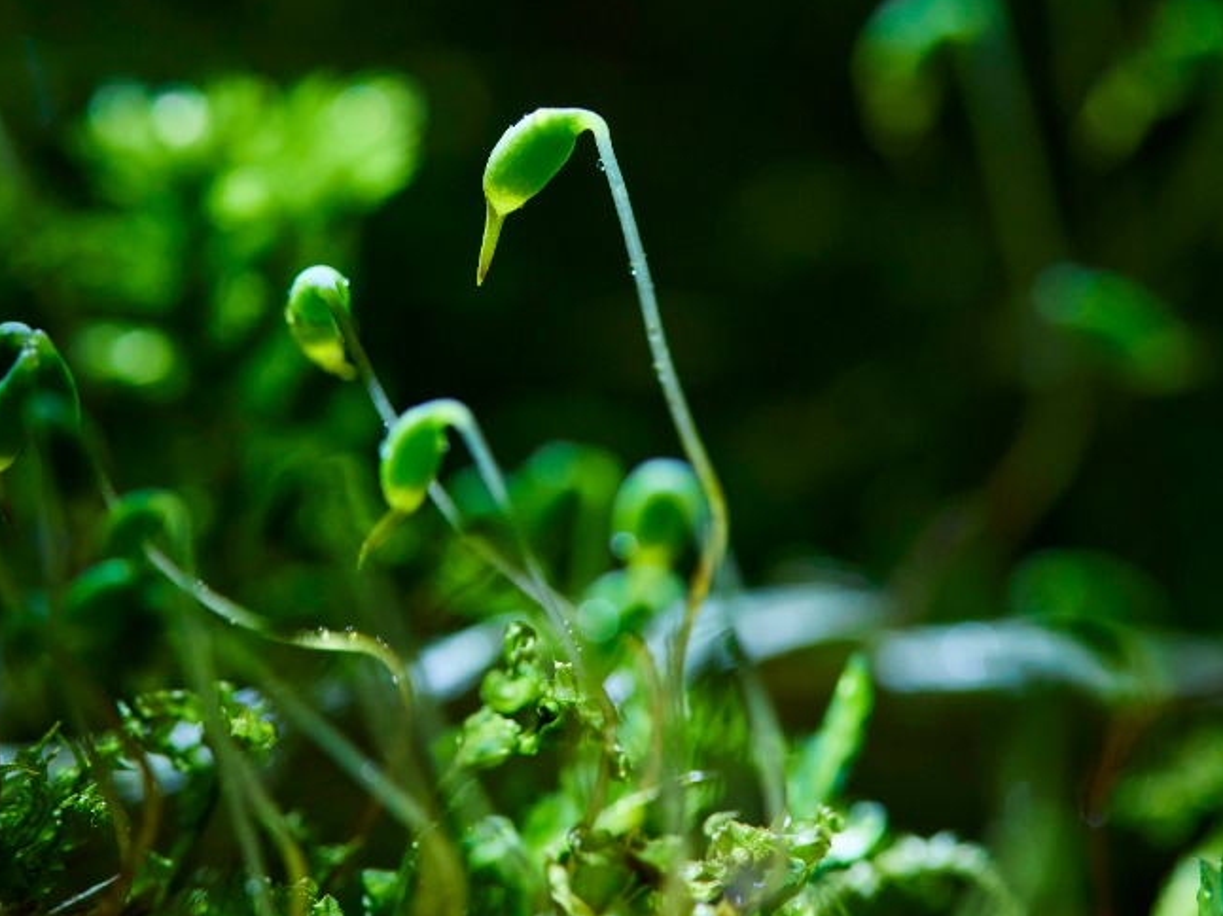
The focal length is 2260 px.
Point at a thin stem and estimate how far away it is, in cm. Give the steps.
Pixel: (693, 455)
Opposite edges: (604, 122), (686, 829)
Apparent size = √((686 - 604)² + (829 - 122)²) = 712 px
Physical size ≈ 1.4 cm
Distance = focal length · physical size / apparent size = 2260 · 1.4 / 712 = 4.4 cm
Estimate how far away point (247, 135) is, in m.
0.057
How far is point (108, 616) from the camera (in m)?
0.040
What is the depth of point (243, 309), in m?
0.054
